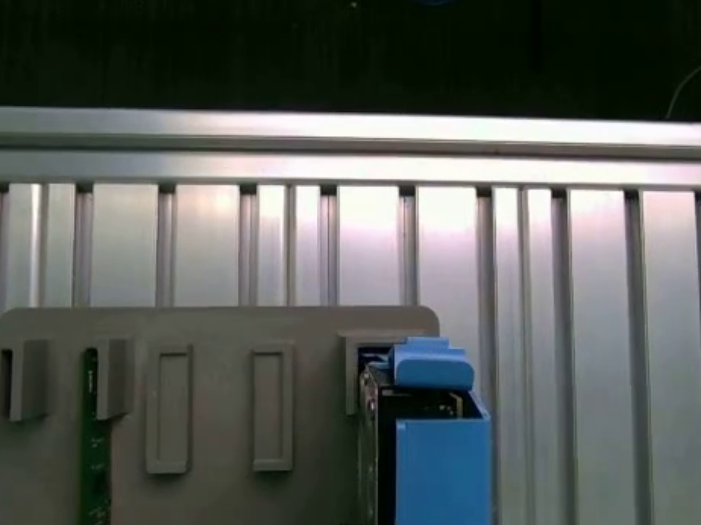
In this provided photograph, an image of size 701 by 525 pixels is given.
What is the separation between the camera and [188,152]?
0.302m

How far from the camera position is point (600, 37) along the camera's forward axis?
46.19 inches

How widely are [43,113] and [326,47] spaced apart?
90.7 cm

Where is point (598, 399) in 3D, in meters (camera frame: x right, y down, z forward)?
(0.127, 0.070, 0.298)

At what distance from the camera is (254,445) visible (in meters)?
0.271

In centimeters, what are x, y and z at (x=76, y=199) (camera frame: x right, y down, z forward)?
(-13.2, -3.0, 29.7)

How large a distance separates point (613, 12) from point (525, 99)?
0.262 metres

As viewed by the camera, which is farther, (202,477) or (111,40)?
(111,40)

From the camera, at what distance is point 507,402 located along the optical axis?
0.969ft

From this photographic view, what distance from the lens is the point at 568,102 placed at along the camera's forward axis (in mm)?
1152

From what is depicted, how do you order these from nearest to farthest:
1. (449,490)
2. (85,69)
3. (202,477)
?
(449,490) < (202,477) < (85,69)

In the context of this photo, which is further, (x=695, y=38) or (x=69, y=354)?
(x=695, y=38)

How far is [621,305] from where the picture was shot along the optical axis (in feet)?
0.996

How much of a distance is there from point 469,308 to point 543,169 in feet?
0.271

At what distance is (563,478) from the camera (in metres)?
0.293

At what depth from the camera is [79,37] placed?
1122mm

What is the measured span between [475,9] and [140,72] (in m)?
0.637
